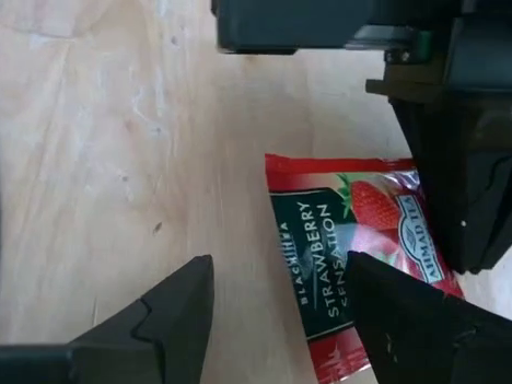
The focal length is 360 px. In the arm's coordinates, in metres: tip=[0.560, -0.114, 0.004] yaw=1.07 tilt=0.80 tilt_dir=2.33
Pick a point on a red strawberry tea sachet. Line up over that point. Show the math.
Red strawberry tea sachet: at (329, 252)
Where the gripper would land: (276, 262)
Gap right in the picture: about 0.015 m
Gap up in the picture: about 0.002 m
Picture right, in the arm's axes = (cos(yaw), sin(yaw)) = (cos(1.07), sin(1.07)) = (0.480, 0.877)
Picture up, in the arm's axes = (-sin(yaw), cos(yaw)) = (-0.877, 0.480)
Move = gap right * picture right + gap up * picture up = 0.015 * (0.480, 0.877) + 0.002 * (-0.877, 0.480) = (0.005, 0.014) m
Target = tip + move = (0.560, -0.114) + (0.005, 0.014) = (0.565, -0.100) m
Length of the move = sqrt(0.005^2 + 0.014^2) = 0.015 m
Lined up before moving (within 0.02 m)? 0.015 < 0.02, so yes
